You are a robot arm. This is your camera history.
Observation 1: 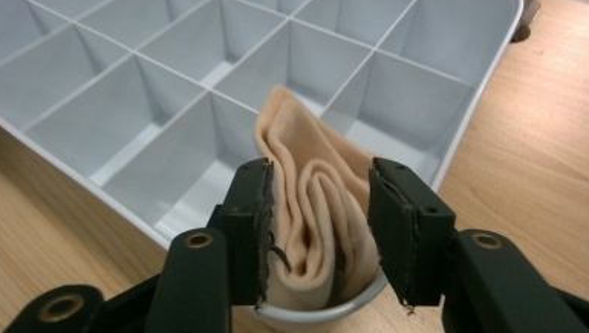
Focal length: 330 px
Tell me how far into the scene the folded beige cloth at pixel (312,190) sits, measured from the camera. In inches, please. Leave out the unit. 4.2
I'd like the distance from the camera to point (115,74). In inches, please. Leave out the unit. 7.8
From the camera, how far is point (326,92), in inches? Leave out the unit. 9.6
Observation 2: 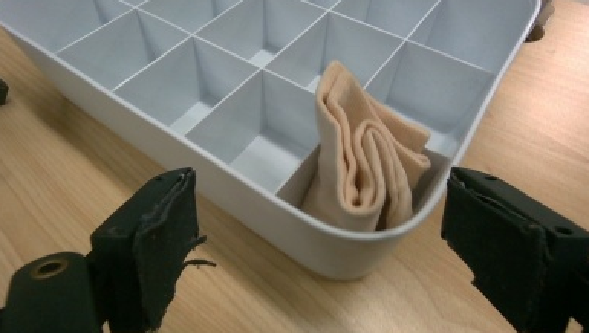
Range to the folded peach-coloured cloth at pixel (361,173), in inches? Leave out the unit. 5.3
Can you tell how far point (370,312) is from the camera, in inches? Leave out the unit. 7.1
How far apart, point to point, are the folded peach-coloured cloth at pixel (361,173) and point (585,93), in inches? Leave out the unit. 10.3
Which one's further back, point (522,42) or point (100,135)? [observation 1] point (522,42)
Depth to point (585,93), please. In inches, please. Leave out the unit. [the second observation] 10.8
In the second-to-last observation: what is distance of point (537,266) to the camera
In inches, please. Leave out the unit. 7.1
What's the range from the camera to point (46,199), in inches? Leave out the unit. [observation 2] 8.8
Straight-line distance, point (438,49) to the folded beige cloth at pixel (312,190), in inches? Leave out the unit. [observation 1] 8.0
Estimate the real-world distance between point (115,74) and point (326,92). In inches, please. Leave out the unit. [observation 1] 5.5
